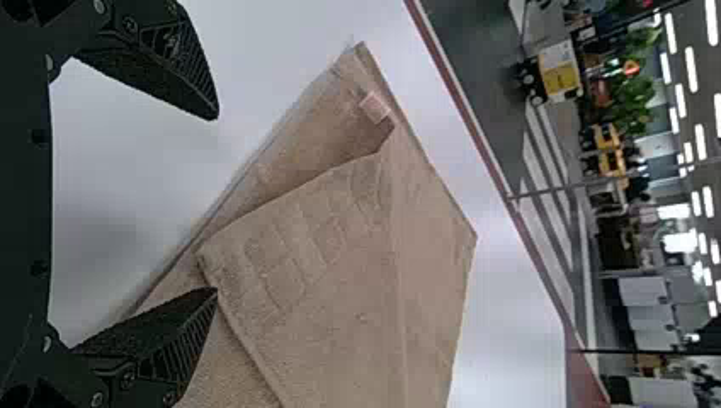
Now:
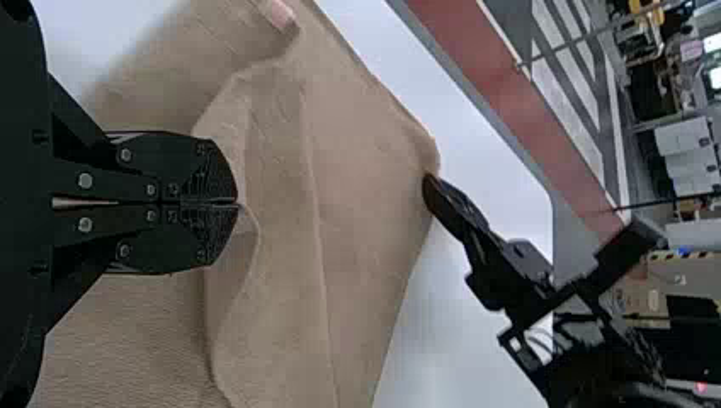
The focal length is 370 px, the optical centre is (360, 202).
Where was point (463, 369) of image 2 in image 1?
out of view
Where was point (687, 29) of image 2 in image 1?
[645, 197]
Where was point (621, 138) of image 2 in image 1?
[590, 281]
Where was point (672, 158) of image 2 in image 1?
[633, 310]
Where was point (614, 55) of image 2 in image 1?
[586, 206]
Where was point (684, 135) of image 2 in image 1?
[644, 289]
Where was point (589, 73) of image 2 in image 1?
[565, 218]
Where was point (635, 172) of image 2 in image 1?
[601, 317]
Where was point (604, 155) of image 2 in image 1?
[575, 294]
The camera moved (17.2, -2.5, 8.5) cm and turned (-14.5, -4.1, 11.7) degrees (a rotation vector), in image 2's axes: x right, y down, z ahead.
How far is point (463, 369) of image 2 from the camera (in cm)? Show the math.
In image 1: out of view, so can't triangulate
Estimated depth: about 47.8 cm
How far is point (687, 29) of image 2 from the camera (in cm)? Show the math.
In image 1: (645, 197)
Lens distortion: small
With the camera's turn undone = (645, 197) rotated by (14.5, 4.1, -11.7) degrees = (691, 29)
Disparity in x = 691 - 687 = 4 px, too small to triangulate
Estimated depth: about 725.0 cm
